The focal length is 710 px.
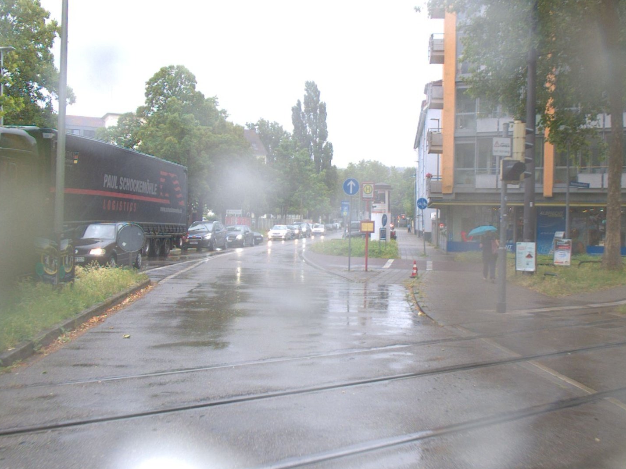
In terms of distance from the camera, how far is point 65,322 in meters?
9.87

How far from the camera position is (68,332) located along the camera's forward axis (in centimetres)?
948

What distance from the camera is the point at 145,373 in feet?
24.5

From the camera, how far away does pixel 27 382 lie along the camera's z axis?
273 inches

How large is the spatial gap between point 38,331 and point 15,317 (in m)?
0.37

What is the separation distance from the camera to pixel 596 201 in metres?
33.5

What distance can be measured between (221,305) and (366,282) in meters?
46.0

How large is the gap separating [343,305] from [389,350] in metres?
15.8

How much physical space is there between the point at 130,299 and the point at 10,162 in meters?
7.35

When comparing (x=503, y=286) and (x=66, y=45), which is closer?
(x=66, y=45)

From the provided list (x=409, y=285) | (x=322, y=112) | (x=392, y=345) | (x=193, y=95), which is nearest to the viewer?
(x=392, y=345)

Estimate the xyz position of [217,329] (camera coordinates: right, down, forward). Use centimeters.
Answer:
(-141, 134, 1055)

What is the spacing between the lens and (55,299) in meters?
11.1

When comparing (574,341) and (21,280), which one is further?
(21,280)

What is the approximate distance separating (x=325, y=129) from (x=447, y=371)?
17615 mm

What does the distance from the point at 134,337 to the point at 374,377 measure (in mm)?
3828

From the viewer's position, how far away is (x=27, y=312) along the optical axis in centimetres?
958

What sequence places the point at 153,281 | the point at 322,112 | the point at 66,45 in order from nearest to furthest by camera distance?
1. the point at 66,45
2. the point at 153,281
3. the point at 322,112

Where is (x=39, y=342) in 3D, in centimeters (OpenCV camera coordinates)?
(-320, 121, 842)

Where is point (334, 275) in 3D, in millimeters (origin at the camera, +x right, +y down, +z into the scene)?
(764, 1380, 24978)

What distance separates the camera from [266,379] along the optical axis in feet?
23.9

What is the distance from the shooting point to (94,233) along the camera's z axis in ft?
68.8

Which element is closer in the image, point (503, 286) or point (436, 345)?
point (436, 345)
